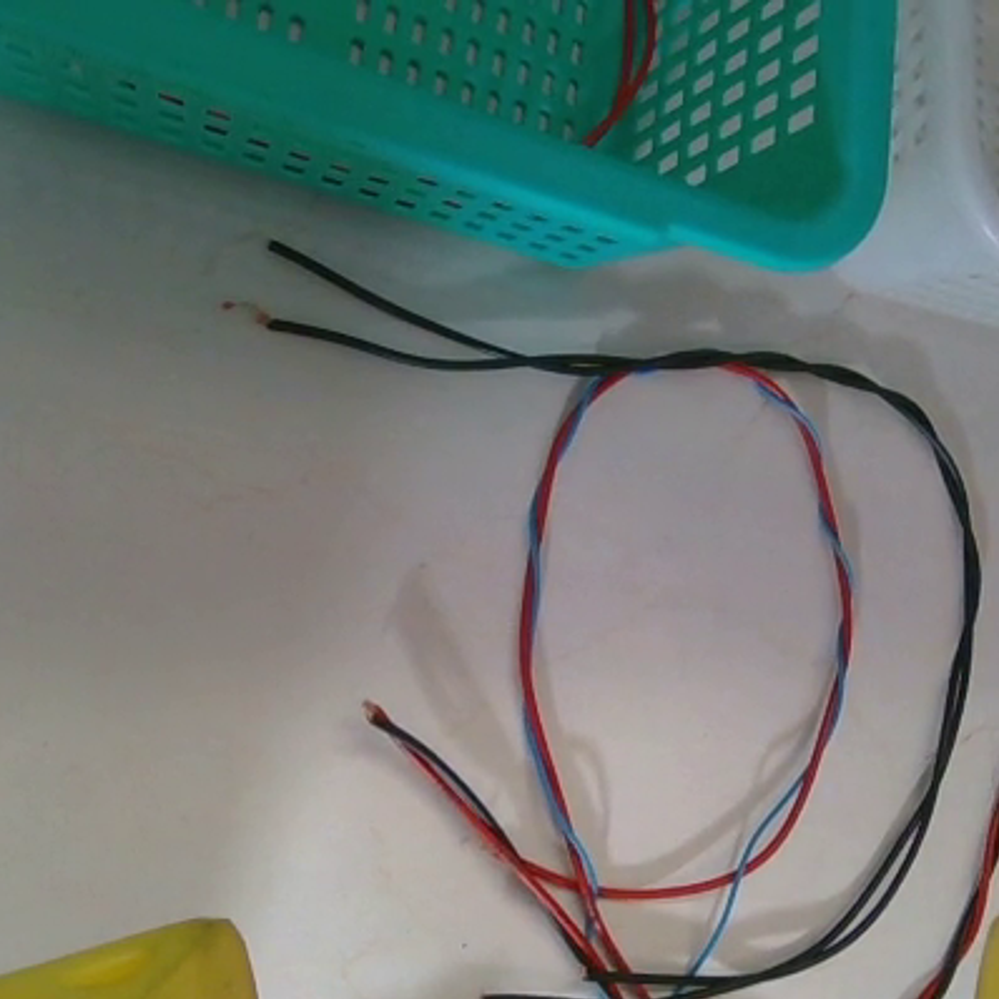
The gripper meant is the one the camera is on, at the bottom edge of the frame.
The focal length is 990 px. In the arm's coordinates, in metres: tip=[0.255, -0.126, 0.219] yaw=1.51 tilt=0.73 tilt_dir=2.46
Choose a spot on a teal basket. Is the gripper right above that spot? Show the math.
Teal basket: pixel (432, 111)
Going straight down, the gripper lands at: (278, 815)
Error right in the image ≈ 0.009 m
Error up in the image ≈ 0.148 m
Image right, in the arm's axes = (cos(yaw), sin(yaw)) = (cos(1.51), sin(1.51)) = (0.061, 0.998)
Image up, in the arm's axes = (-sin(yaw), cos(yaw)) = (-0.998, 0.061)
Move = error right · image right + error up · image up = 0.009 · (0.061, 0.998) + 0.148 · (-0.998, 0.061) = (-0.147, 0.018) m
Target = tip + move = (0.255, -0.126) + (-0.147, 0.018) = (0.108, -0.108) m
Length of the move = √((-0.147)² + 0.018²) = 0.148 m
Lined up (within 0.02 m)? 0.148 ≥ 0.02, so no
